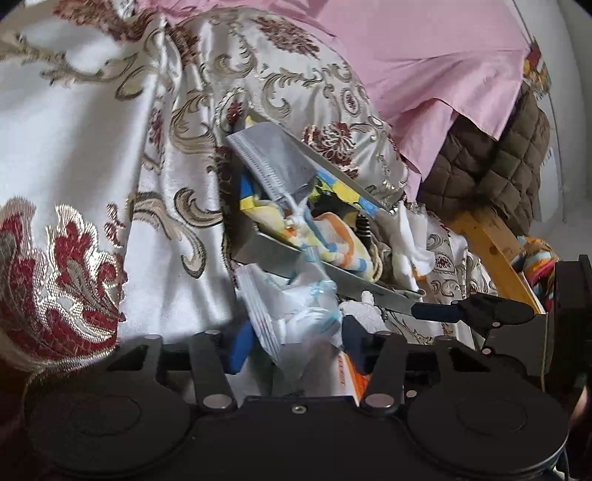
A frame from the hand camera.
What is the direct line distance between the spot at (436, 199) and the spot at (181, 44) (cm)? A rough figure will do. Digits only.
78
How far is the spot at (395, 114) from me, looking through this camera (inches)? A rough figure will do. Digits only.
32
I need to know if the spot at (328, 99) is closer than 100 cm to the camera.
yes
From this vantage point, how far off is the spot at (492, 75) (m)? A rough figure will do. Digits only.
0.62
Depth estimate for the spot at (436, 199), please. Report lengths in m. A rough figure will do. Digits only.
0.78
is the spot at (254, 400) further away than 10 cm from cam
no
